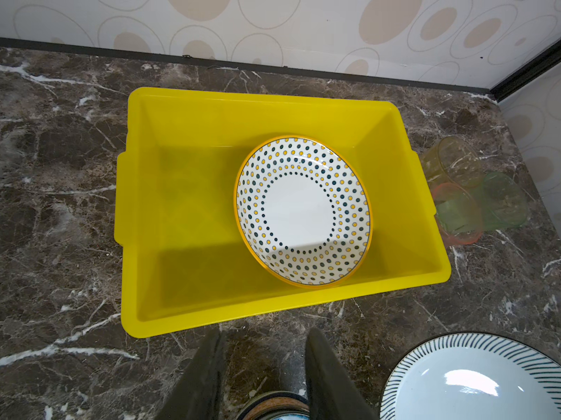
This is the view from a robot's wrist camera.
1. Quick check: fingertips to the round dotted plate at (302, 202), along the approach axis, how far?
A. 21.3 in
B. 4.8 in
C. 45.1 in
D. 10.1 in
D.
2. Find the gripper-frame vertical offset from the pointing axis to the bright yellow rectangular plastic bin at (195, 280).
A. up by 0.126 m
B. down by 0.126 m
B.
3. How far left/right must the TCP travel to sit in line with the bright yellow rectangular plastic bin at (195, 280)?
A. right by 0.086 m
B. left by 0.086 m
B.
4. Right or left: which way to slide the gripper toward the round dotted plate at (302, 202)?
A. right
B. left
A.
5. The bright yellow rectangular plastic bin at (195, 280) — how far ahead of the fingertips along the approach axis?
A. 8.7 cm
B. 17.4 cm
B.
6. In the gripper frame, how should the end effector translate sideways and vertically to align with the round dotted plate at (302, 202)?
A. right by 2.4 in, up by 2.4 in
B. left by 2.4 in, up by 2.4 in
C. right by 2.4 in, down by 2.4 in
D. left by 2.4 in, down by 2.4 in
C.
